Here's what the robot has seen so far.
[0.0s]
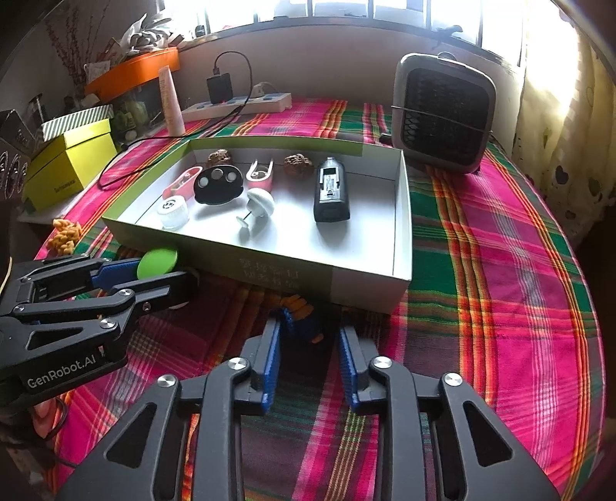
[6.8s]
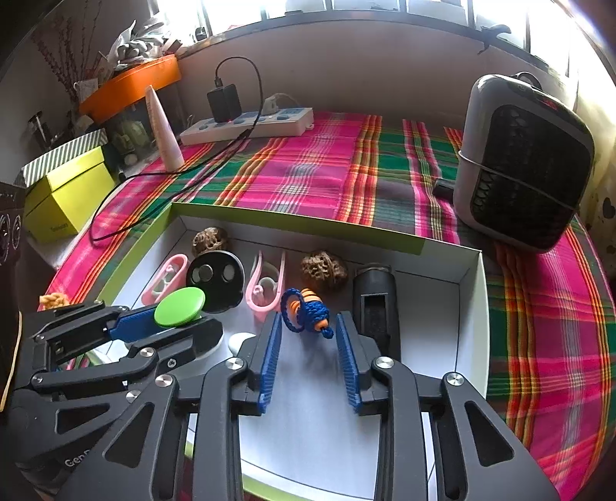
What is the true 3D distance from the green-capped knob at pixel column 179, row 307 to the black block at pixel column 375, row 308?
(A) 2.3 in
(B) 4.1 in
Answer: (B)
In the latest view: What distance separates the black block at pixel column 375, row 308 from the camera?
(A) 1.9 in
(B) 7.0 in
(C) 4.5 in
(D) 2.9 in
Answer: (C)
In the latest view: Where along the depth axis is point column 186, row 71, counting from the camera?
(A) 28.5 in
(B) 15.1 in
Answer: (B)
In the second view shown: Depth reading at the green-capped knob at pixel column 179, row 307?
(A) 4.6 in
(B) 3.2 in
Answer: (A)
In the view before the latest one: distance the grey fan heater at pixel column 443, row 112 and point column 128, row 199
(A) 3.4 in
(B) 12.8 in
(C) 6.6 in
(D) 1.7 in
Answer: (B)
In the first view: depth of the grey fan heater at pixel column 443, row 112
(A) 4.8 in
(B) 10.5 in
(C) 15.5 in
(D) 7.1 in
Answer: (D)
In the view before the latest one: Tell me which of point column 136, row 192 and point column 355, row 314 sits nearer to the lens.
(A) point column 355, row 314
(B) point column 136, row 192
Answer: (A)
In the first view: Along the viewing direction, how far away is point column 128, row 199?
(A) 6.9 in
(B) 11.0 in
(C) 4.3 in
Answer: (A)
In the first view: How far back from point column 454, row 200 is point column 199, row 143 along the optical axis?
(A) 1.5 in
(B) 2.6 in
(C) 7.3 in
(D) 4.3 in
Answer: (A)
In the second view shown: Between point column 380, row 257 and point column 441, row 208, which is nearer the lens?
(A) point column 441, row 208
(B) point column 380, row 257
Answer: (B)
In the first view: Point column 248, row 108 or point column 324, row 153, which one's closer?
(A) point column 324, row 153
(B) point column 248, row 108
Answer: (A)
